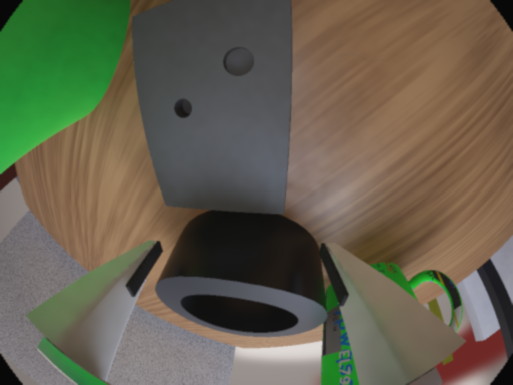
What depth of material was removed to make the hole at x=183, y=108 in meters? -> About 0.008 meters
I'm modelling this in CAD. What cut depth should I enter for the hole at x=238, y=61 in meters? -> About 0.004 meters
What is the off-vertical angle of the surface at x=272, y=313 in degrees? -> About 0°
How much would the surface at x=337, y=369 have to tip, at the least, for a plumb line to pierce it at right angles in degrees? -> About 88°
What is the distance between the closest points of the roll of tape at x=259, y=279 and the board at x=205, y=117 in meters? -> About 0.004 meters
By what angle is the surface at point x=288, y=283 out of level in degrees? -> About 90°
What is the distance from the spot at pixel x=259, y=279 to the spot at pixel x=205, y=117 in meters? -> About 0.070 meters
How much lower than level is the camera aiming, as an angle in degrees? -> About 55°
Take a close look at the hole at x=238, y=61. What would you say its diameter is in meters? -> About 0.012 meters
